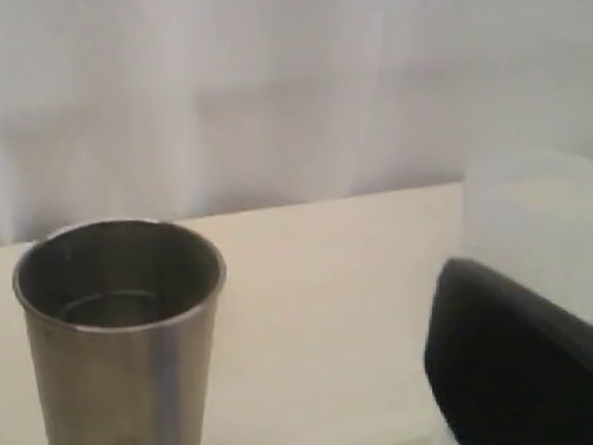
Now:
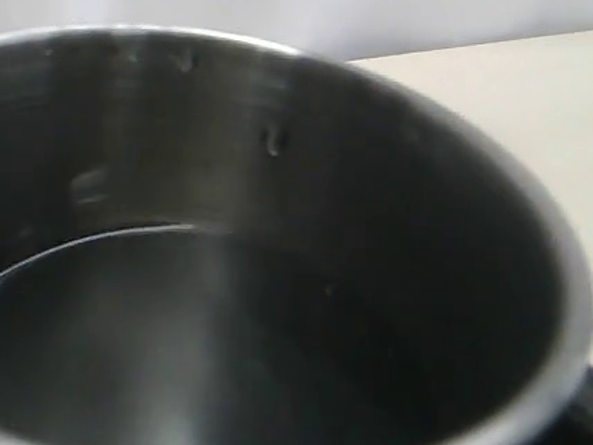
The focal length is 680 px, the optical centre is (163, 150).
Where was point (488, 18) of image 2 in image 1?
[520, 156]
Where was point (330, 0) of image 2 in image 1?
[370, 149]
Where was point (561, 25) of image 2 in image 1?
out of view
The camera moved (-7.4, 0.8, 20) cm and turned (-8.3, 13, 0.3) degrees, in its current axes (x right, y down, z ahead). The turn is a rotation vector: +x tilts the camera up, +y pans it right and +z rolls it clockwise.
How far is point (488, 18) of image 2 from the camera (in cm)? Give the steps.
In image 1: (520, 156)
Lens distortion: small
With the camera's turn undone = (520, 156) rotated by (8.3, -13, -0.3) degrees = (343, 59)
Shift in x = 343 − 488 = -145 px
Pixels from centre = 343 − 163 = 180 px
Depth = (focal length × move right − pixels from centre × move ahead) ÷ shift = (680 × (-7.4) − 180 × 20) ÷ (-145) = (-5032 − 3600) ÷ (-145) = -8632 ÷ (-145) = 59.5 cm
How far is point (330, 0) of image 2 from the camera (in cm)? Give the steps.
In image 1: (370, 149)
Lens distortion: small
With the camera's turn undone = (370, 149) rotated by (8.3, -13, -0.3) degrees = (211, 51)
Shift in x = 211 − 330 = -119 px
Pixels from centre = 211 − 163 = 48 px
Depth = (focal length × move right − pixels from centre × move ahead) ÷ shift = (680 × (-7.4) − 48 × 20) ÷ (-119) = (-5032 − 960) ÷ (-119) = -5992 ÷ (-119) = 50.4 cm
